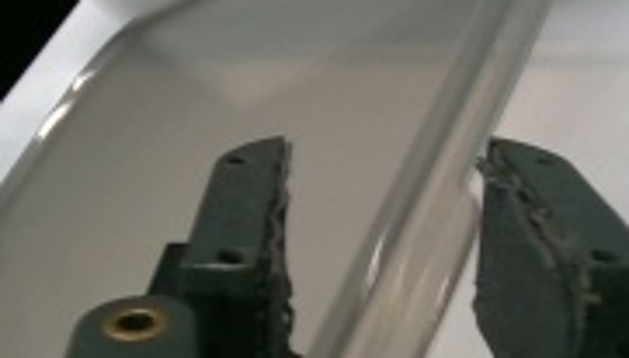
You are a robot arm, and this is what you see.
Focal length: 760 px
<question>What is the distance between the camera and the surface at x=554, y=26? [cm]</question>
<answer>That's 20.9 centimeters.</answer>
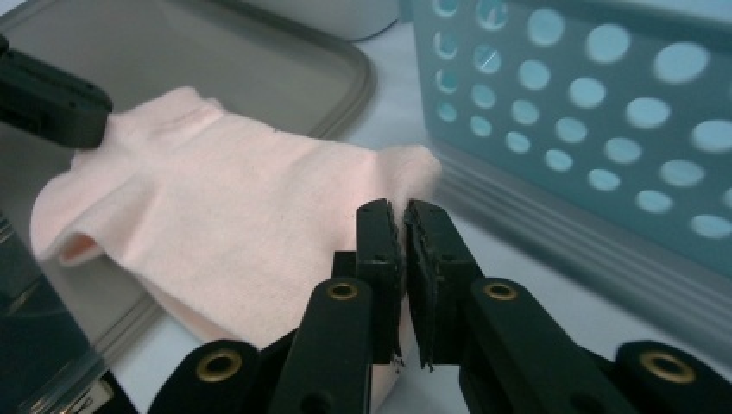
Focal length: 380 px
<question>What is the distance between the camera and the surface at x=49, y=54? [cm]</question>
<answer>That's 26.4 centimeters.</answer>
